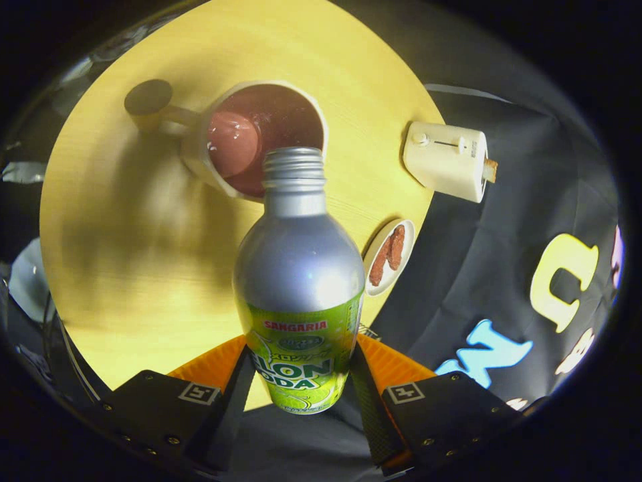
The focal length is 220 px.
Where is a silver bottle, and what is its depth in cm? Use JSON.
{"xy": [298, 268], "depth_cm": 8.1}
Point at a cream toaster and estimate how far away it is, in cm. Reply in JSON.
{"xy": [446, 159], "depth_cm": 32.6}
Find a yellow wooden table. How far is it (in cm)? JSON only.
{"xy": [136, 235], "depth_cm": 20.3}
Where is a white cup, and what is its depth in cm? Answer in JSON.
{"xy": [254, 136], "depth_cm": 21.4}
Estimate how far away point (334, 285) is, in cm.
8.4
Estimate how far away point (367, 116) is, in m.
0.32
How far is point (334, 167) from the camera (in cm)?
32.3
